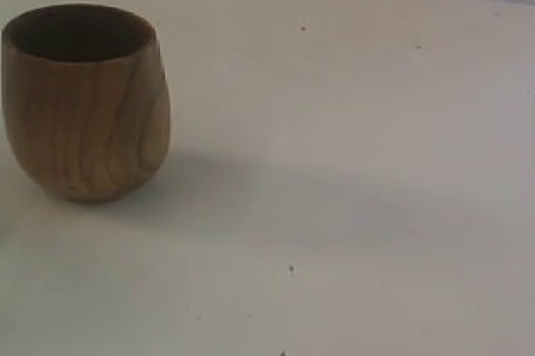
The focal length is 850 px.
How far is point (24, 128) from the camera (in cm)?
38.2
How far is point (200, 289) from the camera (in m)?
0.38
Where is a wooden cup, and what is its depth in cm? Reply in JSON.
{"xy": [83, 78], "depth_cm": 36.8}
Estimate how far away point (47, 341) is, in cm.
34.6
